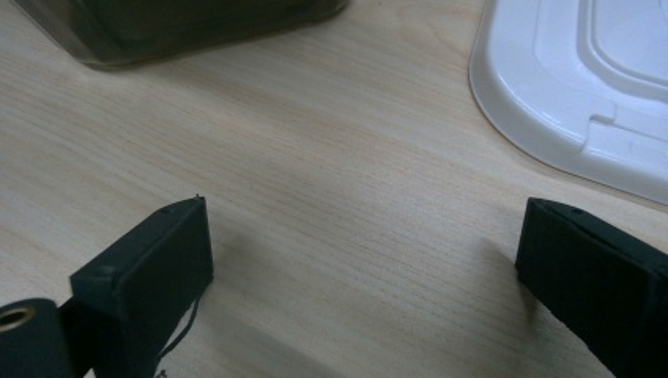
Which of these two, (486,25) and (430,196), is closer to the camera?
(430,196)

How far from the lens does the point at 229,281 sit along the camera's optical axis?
0.099 metres

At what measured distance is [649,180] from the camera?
106 millimetres

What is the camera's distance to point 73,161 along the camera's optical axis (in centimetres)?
11.8

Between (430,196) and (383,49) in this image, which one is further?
(383,49)

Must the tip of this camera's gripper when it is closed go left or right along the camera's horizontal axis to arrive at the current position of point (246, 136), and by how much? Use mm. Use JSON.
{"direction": "left", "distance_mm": 40}

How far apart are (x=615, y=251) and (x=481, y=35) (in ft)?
0.347

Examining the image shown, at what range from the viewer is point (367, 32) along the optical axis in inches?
5.85

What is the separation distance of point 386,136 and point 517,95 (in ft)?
0.149

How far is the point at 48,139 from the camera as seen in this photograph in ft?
0.403

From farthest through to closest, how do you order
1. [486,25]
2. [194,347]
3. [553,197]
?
[486,25], [553,197], [194,347]

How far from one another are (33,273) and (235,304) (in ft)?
0.202

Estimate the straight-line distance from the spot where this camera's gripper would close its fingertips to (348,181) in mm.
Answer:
10

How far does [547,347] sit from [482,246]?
0.030 meters

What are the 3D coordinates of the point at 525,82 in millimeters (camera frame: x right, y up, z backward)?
(66, 37, -117)

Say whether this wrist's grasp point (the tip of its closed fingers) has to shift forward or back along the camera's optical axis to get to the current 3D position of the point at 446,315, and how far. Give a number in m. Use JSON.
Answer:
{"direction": "back", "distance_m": 0.018}

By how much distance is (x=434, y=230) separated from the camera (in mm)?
106

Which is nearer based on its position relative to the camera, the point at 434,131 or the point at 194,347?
the point at 194,347

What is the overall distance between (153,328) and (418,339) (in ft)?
0.213

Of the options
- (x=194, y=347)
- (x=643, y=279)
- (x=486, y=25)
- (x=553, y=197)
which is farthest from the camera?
(x=486, y=25)

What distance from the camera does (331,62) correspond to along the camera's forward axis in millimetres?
140

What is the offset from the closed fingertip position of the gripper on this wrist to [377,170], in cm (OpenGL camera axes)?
(0.6, 1.3, -0.4)

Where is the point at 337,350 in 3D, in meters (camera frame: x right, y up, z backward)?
(0.001, -0.043, -0.091)

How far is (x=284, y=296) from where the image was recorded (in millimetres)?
97

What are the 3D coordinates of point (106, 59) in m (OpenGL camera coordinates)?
(-0.088, 0.050, -0.132)

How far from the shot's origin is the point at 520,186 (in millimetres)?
113

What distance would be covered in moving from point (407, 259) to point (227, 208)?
0.191 feet
